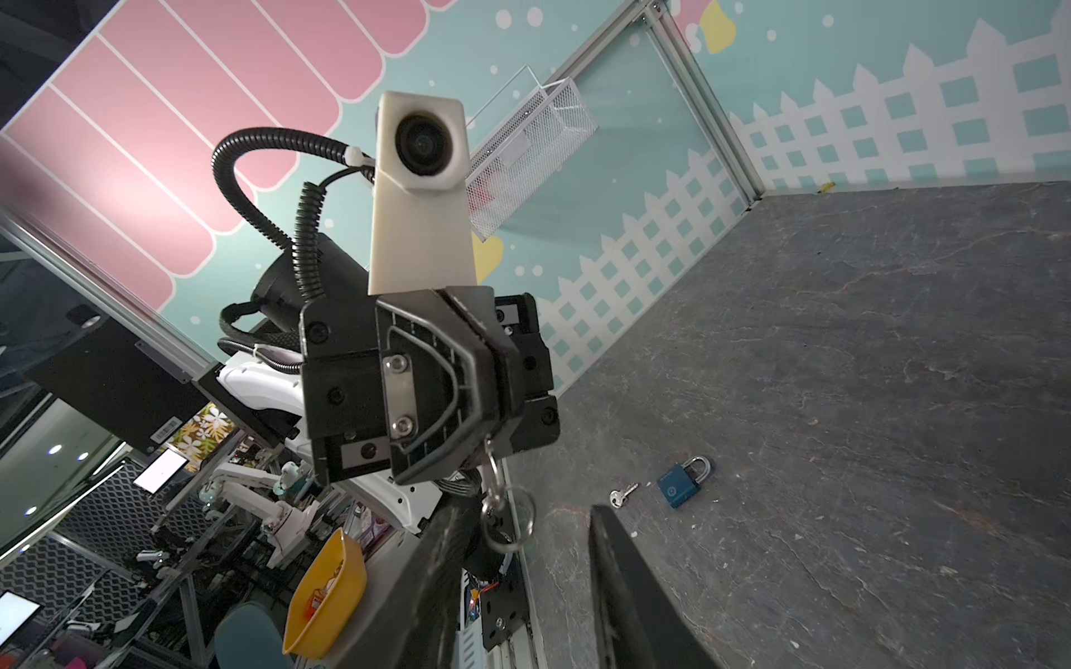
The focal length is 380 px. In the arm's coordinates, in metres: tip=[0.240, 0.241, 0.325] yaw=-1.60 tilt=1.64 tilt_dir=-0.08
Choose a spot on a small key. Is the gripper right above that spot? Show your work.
Small key: at (619, 495)
Going straight down, the gripper lands: below the picture
Error right in the picture ≈ -0.092 m
Error up in the picture ≈ 0.301 m
Picture right, in the arm's axes = (cos(yaw), sin(yaw)) = (cos(-1.60), sin(-1.60)) = (-0.029, -1.000)
Picture up, in the arm's axes = (-sin(yaw), cos(yaw)) = (1.000, -0.029)
Move = error right * picture right + error up * picture up = -0.092 * (-0.029, -1.000) + 0.301 * (1.000, -0.029) = (0.304, 0.083) m
Goal = tip + move = (0.240, 0.241) + (0.304, 0.083) = (0.544, 0.324) m
Length of the move = sqrt(0.304^2 + 0.083^2) = 0.315 m
Lined up (within 0.02 m)? 0.315 >= 0.02, so no
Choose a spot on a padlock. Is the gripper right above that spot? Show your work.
Padlock: at (678, 486)
Going straight down, the gripper lands: below the picture
Error right in the picture ≈ -0.017 m
Error up in the picture ≈ 0.260 m
Picture right, in the arm's axes = (cos(yaw), sin(yaw)) = (cos(-1.60), sin(-1.60)) = (-0.029, -1.000)
Picture up, in the arm's axes = (-sin(yaw), cos(yaw)) = (1.000, -0.029)
Move = error right * picture right + error up * picture up = -0.017 * (-0.029, -1.000) + 0.260 * (1.000, -0.029) = (0.260, 0.009) m
Goal = tip + move = (0.240, 0.241) + (0.260, 0.009) = (0.500, 0.250) m
Length of the move = sqrt(0.260^2 + 0.009^2) = 0.260 m
Lined up (within 0.02 m)? 0.260 >= 0.02, so no
